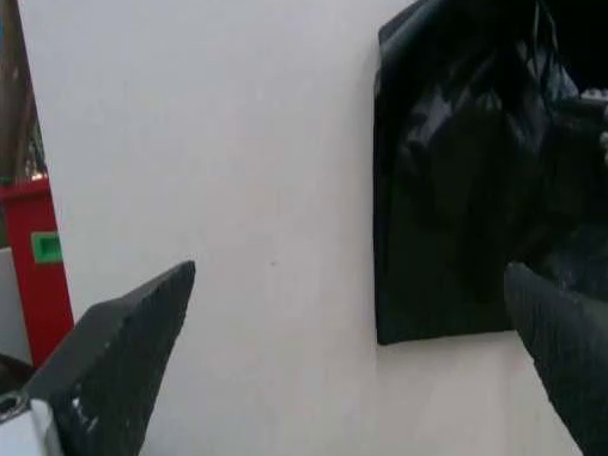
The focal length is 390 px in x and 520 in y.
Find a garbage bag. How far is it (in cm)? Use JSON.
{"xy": [493, 176], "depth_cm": 47.7}
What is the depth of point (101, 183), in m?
0.488
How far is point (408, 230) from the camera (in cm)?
48.9
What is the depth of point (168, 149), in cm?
48.3
